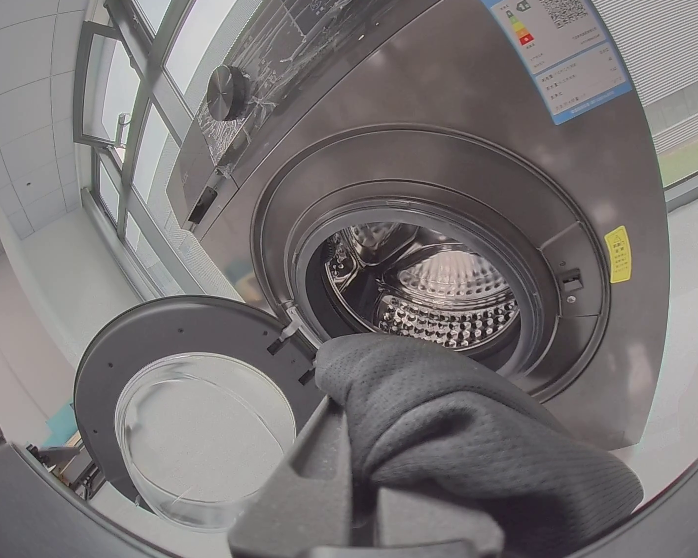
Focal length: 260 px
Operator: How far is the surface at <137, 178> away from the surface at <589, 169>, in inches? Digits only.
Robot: 114.8
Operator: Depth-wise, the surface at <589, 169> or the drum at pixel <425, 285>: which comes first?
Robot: surface at <589, 169>
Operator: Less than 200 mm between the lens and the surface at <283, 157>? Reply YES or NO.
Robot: NO
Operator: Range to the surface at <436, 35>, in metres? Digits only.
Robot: 0.119
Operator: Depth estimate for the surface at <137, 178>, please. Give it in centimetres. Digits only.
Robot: 187.8
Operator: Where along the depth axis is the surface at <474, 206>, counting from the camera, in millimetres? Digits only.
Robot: 194
